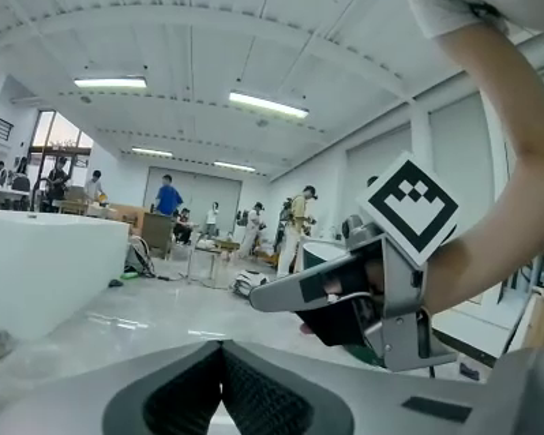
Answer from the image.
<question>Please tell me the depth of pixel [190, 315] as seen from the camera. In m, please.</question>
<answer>1.31 m</answer>
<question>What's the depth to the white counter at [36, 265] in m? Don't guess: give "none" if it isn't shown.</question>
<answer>0.50 m</answer>
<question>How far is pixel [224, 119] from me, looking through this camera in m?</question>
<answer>3.96 m</answer>
